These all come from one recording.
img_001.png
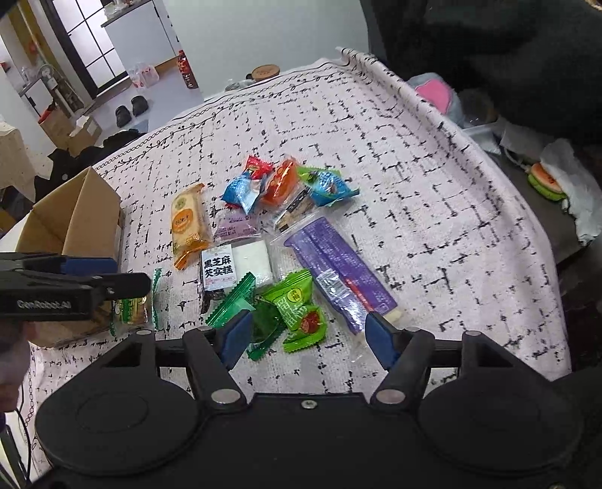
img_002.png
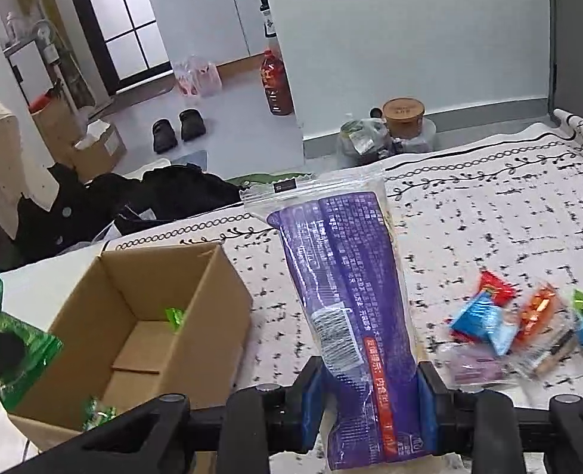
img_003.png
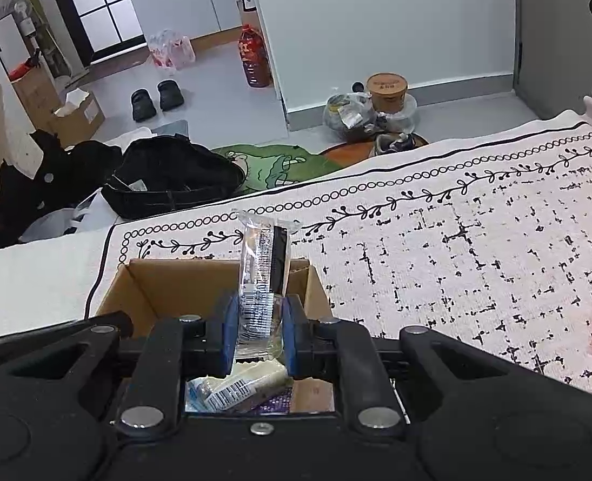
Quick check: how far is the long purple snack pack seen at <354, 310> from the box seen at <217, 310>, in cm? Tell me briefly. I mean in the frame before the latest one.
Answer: About 24.4 centimeters, straight-line.
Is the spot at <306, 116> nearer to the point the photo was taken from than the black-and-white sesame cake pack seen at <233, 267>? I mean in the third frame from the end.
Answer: no
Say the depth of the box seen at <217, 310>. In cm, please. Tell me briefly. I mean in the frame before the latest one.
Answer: 35.2 centimeters from the camera.
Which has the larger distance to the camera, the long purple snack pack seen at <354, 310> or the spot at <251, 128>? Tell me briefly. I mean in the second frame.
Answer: The spot at <251, 128>.
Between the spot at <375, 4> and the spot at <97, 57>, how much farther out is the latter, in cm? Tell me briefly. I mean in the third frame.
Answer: 149.0 centimeters behind.
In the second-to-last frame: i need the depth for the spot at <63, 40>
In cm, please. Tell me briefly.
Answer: Roughly 262.1 centimeters.
